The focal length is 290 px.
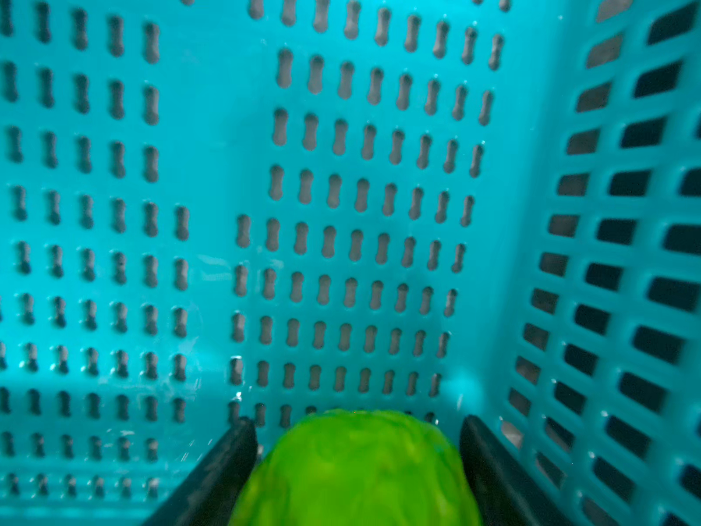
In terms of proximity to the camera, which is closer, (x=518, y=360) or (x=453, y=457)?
(x=453, y=457)

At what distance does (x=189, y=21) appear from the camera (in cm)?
8.4

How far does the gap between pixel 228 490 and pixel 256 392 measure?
3.7 centimetres

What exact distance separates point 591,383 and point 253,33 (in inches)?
4.92

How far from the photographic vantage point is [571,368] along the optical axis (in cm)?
7.5

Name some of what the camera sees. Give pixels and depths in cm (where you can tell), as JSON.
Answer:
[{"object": "bare green custard apple", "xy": [356, 470]}, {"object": "blue basket", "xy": [639, 229], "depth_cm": 6.2}]

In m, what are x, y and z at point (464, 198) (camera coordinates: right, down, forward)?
(0.038, -0.020, 0.095)

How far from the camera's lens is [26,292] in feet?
0.308

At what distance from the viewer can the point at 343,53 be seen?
87mm

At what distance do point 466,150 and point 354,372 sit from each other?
8.0 centimetres

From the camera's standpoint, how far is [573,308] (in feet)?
0.247

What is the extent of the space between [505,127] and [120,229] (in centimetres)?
12.4

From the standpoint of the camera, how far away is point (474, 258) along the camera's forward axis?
9.9 cm

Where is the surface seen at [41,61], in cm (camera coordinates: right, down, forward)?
(-8.4, -5.1, 8.4)

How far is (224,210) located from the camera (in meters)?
0.093

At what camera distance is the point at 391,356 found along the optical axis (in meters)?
0.104

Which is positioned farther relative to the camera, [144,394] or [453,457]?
[144,394]
